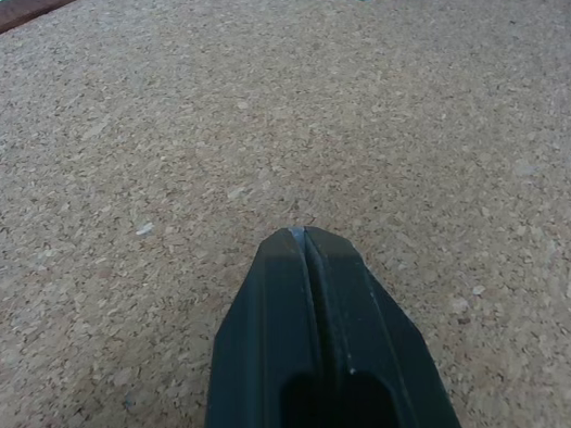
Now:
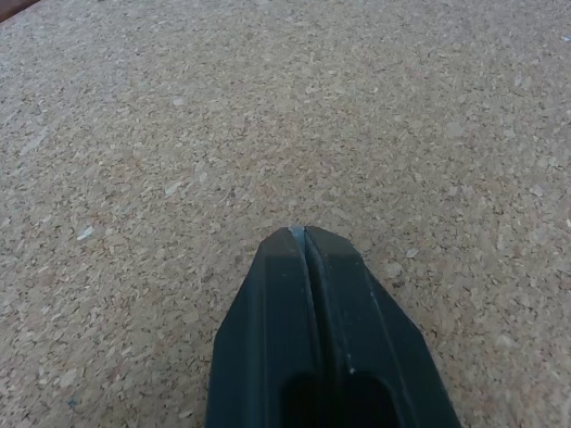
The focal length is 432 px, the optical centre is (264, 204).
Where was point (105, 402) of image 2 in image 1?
[160, 407]
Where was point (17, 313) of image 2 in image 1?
[73, 302]
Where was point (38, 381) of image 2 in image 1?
[92, 376]
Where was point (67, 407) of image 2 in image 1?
[121, 407]
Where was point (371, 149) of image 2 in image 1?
[438, 177]
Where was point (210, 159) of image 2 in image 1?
[273, 167]
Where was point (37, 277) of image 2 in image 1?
[94, 268]
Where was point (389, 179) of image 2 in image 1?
[455, 210]
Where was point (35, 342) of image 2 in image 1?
[90, 335]
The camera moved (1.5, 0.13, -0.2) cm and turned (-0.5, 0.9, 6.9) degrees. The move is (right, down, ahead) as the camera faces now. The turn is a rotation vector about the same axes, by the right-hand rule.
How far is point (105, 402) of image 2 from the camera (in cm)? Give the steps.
Same point in image 1: (160, 407)
Lens distortion: small
Corrected for the turn = (160, 407) rotated by (0.5, -0.9, -6.9) degrees = (178, 415)
Shift in x = 178 − 105 = 73 px
Pixels from centre = 178 − 264 = -86 px
Depth = (focal length × move right − pixels from centre × move ahead) / shift = (432 × 1.5 − (-86) × (-0.2)) / 73 = (648 − 17.2) / 73 = 630.8 / 73 = 8.6 cm
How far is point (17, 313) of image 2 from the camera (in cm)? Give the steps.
Same point in image 1: (73, 302)
Lens distortion: small
Corrected for the turn = (73, 302) rotated by (0.5, -0.9, -6.9) degrees = (78, 321)
Shift in x = 78 − 17 = 61 px
Pixels from centre = 78 − 264 = -186 px
Depth = (focal length × move right − pixels from centre × move ahead) / shift = (432 × 1.5 − (-186) × (-0.2)) / 61 = (648 − 37.2) / 61 = 610.8 / 61 = 10.0 cm
